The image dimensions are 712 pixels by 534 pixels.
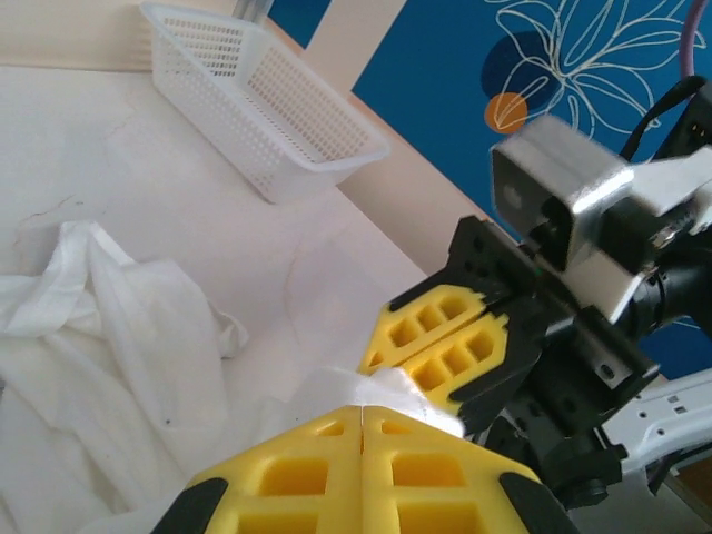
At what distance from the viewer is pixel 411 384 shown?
0.158m

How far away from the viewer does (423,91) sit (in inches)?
27.38

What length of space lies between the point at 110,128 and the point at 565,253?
1.865 ft

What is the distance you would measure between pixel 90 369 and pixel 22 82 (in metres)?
0.418

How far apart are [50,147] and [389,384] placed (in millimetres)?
496

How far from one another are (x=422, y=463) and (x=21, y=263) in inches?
16.53

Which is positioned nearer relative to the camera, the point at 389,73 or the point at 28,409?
the point at 28,409

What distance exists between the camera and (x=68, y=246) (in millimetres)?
357

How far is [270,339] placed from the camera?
1.513ft

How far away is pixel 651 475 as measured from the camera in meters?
0.684

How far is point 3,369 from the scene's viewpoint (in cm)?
27.8

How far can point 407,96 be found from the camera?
709mm

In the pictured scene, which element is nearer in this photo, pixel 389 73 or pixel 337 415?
pixel 337 415

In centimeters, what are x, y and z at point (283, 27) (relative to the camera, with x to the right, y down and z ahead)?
(-13.0, -42.3, 76.8)

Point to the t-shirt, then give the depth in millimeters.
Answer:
(112,335), 317 millimeters

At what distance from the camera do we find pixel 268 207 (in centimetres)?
61.3

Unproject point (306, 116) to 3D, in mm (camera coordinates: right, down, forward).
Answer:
(-89, -267, 776)

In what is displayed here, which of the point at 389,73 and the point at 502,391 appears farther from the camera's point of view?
the point at 389,73
